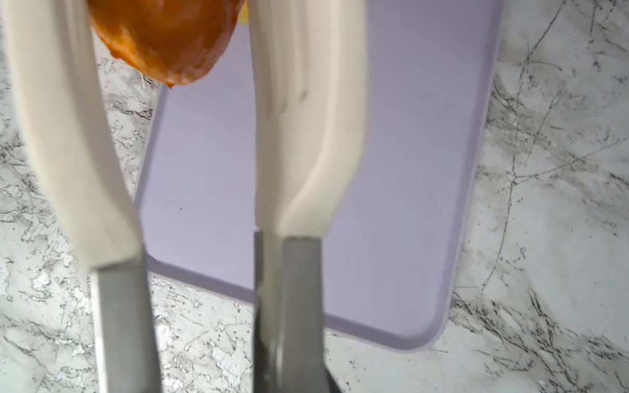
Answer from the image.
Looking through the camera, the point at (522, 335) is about 38.6 cm away.
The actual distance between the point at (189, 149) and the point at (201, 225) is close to 6.3 cm.
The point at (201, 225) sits 35.6 cm from the camera.
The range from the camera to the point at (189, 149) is 35.3 cm.
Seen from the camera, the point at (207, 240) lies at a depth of 35.7 cm.
